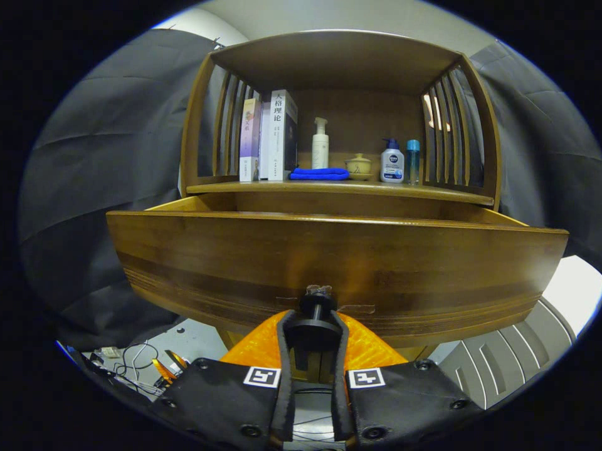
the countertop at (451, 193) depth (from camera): 24.6 centimeters
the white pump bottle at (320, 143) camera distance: 48.9 centimeters
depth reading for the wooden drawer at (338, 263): 13.8 centimeters
